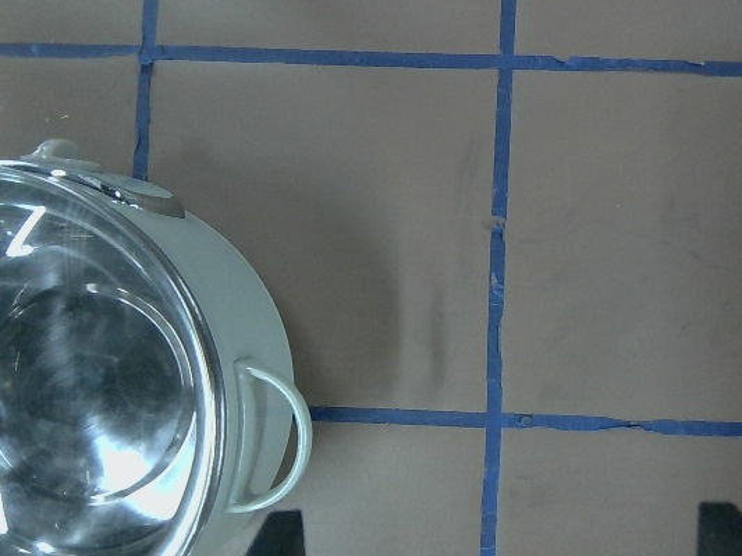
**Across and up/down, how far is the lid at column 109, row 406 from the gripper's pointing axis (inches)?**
Left by 8.6 inches, then down by 1.6 inches

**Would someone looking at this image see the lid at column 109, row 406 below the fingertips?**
No

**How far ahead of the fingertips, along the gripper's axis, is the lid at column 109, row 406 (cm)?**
Approx. 22.6 centimeters

